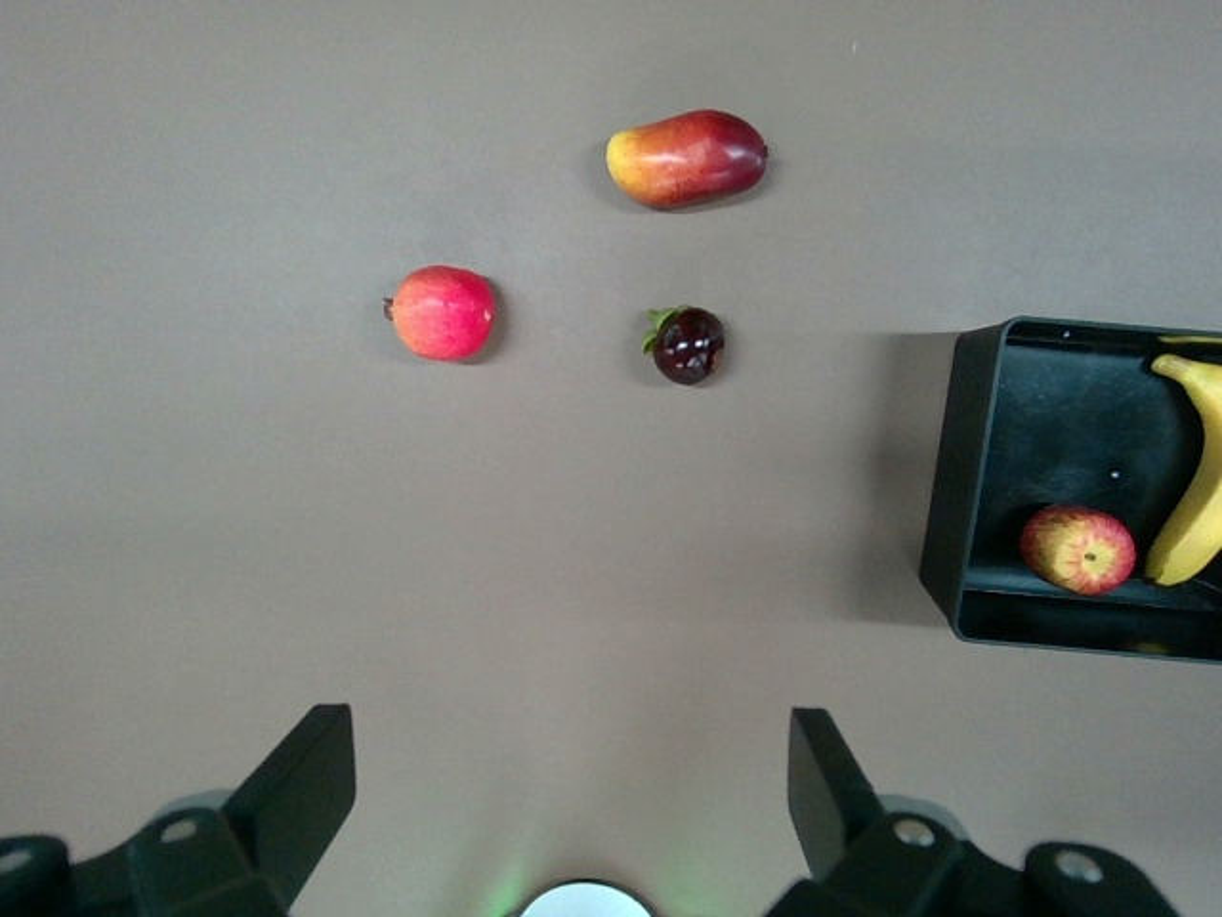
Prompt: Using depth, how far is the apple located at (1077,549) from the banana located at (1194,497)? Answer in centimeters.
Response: 12.6

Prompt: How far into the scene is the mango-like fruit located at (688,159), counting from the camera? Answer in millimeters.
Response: 550

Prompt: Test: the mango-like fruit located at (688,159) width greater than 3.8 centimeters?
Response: yes

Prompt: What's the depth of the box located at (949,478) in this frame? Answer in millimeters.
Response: 597

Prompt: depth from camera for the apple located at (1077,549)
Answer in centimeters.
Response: 57.6

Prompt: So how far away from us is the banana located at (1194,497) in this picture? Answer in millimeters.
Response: 606

